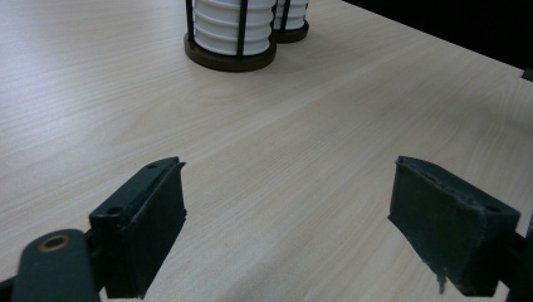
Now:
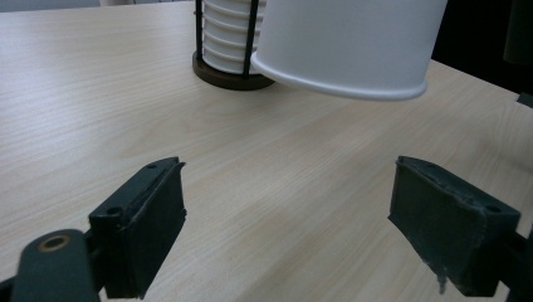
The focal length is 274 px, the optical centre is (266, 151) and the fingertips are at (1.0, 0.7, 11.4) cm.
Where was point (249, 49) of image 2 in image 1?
[242, 29]
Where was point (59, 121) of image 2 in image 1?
[46, 108]
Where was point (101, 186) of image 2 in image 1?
[91, 175]
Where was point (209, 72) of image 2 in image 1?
[201, 54]
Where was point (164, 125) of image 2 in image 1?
[155, 110]
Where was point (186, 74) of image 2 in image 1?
[178, 57]
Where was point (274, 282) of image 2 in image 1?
[272, 267]
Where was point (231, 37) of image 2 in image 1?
[224, 15]
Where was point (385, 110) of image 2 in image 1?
[385, 88]
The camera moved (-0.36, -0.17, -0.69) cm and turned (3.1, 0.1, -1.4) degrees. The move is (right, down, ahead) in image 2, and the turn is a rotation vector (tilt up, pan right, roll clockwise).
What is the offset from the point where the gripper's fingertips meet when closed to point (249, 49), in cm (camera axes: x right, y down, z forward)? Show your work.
Match in image 1: (242, 29)
Lens distortion: small
Without the rotation = (242, 29) rotated by (-3.1, -0.1, 1.4) degrees = (245, 46)
Parallax in x = 245 - 249 = -4 px, too small to triangulate
Estimated depth: about 27.6 cm
Right of the camera = (x - centre x) * depth / focal length = (249 - 266) * 27.6 / 274 = -1.7 cm
Down from the camera = (y - centre y) * depth / focal length = (49 - 151) * 27.6 / 274 = -10.3 cm
Offset = (right, down, depth) - fingertips = (-1.7, -10.3, 27.6) - (1.0, 0.7, 11.4) = (-2.7, -11.0, 16.2) cm
Would the fingertips close on that exact spot? no
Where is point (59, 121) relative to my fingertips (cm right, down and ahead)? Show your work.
Match in image 1: (46, 108)
Lens distortion: small, but there's too little parallax to triangulate reliably
Estimated depth: about 22.2 cm
Right of the camera: about -17.0 cm
Down from the camera: about -2.5 cm
Offset = (right, down, depth) - fingertips = (-17.0, -2.5, 22.2) - (1.0, 0.7, 11.4) = (-18.0, -3.2, 10.8) cm
Would the fingertips close on that exact spot? no
